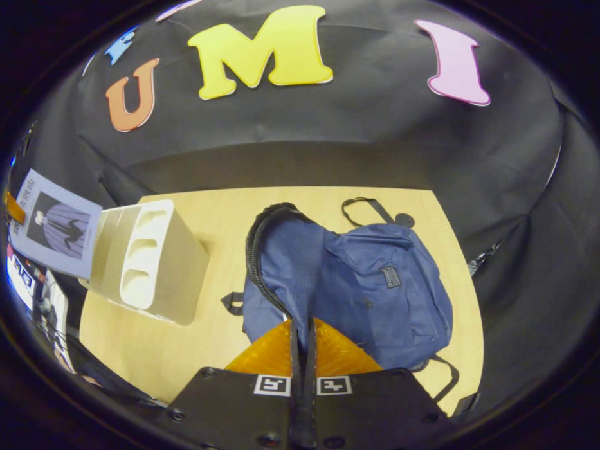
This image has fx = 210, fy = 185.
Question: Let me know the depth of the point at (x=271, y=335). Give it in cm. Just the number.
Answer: 11.1

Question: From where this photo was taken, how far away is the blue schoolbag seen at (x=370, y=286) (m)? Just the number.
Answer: 0.334

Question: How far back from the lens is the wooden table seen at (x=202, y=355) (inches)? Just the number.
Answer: 11.6

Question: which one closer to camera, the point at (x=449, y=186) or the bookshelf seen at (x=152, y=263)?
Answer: bookshelf seen at (x=152, y=263)

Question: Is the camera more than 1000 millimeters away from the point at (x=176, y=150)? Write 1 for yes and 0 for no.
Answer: 0

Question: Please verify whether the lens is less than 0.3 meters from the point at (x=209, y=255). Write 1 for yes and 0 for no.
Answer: 0

